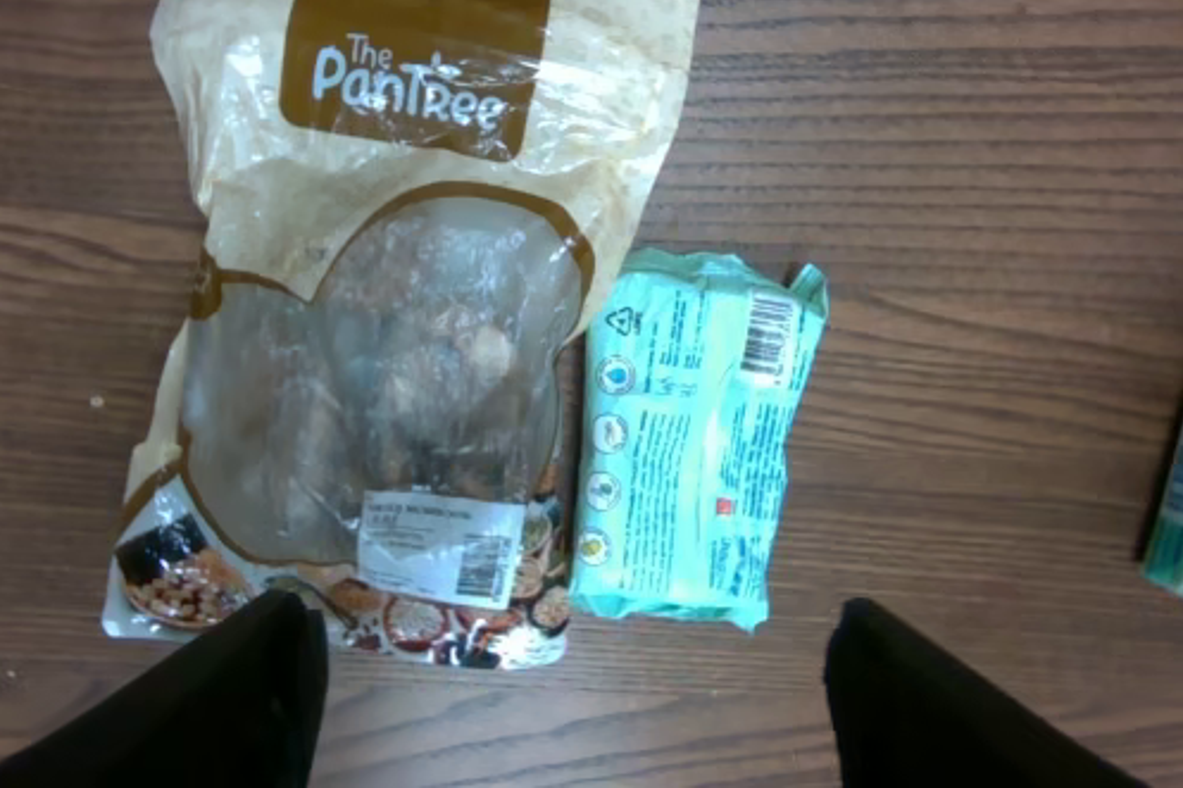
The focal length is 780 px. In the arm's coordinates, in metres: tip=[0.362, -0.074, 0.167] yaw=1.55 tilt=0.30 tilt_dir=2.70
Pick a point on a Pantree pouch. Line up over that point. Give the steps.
Pantree pouch: pixel (429, 86)
Going straight down, the gripper lands at: (503, 388)
Gap right in the image: about -0.021 m
Gap up in the image: about 0.087 m
Image right, in the arm's axes = (cos(yaw), sin(yaw)) = (cos(1.55), sin(1.55)) = (0.021, 1.000)
Image up, in the arm's axes = (-sin(yaw), cos(yaw)) = (-1.000, 0.021)
Move = gap right * image right + gap up * image up = -0.021 * (0.021, 1.000) + 0.087 * (-1.000, 0.021) = (-0.087, -0.019) m
Target = tip + move = (0.362, -0.074) + (-0.087, -0.019) = (0.275, -0.093) m
Length of the move = sqrt((-0.087)^2 + (-0.019)^2) = 0.089 m
Lined up before the move (within 0.02 m)? 0.089 >= 0.02, so no
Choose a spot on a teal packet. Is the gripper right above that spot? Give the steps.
Teal packet: pixel (703, 334)
Going straight down, the gripper lands at: (503, 388)
Gap right in the image: about 0.064 m
Gap up in the image: about 0.014 m
Image right, in the arm's axes = (cos(yaw), sin(yaw)) = (cos(1.55), sin(1.55)) = (0.021, 1.000)
Image up, in the arm's axes = (-sin(yaw), cos(yaw)) = (-1.000, 0.021)
Move = gap right * image right + gap up * image up = 0.064 * (0.021, 1.000) + 0.014 * (-1.000, 0.021) = (-0.013, 0.064) m
Target = tip + move = (0.362, -0.074) + (-0.013, 0.064) = (0.349, -0.010) m
Length of the move = sqrt((-0.013)^2 + 0.064^2) = 0.065 m
Lined up (within 0.02 m)? 0.065 >= 0.02, so no
